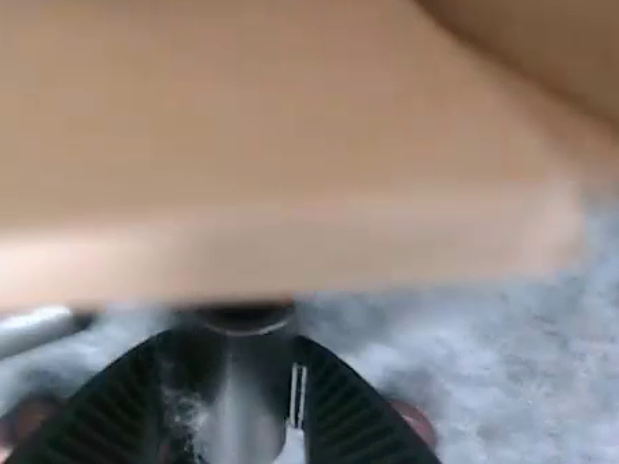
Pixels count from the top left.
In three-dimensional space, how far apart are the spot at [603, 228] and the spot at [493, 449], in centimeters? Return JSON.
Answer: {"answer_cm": 5.7}
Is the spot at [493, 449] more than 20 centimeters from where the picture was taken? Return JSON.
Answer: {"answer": false}
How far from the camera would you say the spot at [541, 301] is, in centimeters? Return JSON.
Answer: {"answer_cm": 12.1}
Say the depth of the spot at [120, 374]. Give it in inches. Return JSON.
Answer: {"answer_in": 4.2}
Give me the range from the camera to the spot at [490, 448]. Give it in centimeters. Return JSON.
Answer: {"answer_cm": 14.1}
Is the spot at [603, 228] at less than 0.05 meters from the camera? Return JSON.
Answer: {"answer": false}
